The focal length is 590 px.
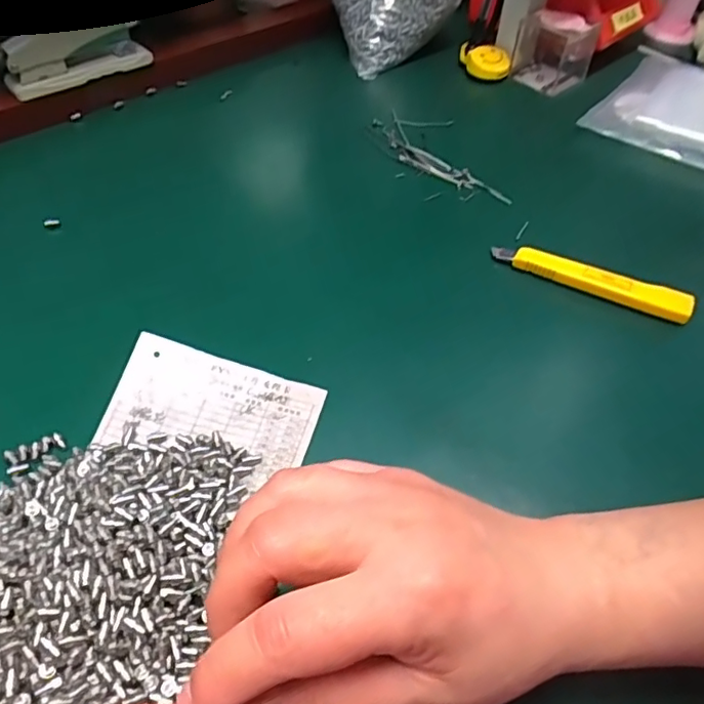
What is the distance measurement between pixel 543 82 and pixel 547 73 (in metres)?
0.01

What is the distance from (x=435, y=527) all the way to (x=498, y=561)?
0.077ft

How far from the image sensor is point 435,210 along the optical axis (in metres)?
0.46

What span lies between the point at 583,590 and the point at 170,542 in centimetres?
17.1

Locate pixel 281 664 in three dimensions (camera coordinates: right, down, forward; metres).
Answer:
(-0.019, 0.082, 0.153)

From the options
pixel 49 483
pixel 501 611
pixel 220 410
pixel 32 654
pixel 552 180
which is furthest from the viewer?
pixel 552 180

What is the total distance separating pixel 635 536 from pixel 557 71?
1.719 ft

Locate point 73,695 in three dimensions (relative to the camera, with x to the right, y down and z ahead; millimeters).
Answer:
(-107, 132, 223)

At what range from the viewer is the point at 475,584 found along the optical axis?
0.17m

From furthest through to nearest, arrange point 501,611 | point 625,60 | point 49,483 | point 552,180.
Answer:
point 625,60 → point 552,180 → point 49,483 → point 501,611

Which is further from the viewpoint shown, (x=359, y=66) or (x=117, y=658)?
(x=359, y=66)

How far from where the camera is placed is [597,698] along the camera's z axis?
23.4 centimetres

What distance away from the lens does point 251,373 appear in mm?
336

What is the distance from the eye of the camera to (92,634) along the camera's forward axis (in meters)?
0.23

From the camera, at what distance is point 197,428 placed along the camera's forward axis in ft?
1.03

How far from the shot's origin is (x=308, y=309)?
1.652 feet

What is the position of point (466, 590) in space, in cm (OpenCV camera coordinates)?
(3.3, 6.8, 16.7)

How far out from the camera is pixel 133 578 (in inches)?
9.66

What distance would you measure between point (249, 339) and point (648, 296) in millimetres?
305

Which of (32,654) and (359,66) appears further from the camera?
(359,66)

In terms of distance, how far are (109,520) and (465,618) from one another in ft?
0.57

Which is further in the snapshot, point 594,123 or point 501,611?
point 594,123

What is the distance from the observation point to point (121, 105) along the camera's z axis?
21.51 inches
